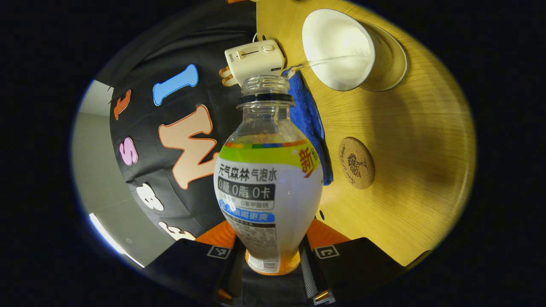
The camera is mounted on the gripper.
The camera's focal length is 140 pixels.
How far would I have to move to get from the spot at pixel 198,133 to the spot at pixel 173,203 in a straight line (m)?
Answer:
roughly 0.510 metres
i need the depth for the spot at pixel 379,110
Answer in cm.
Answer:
Somewhere near 10.6 centimetres.
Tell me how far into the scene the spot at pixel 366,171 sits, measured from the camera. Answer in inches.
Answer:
It's about 6.5 inches away.
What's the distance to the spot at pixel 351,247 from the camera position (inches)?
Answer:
Roughly 2.3 inches.
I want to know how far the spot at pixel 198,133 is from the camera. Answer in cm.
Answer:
Around 51.9 centimetres.
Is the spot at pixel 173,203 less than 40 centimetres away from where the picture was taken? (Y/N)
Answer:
N
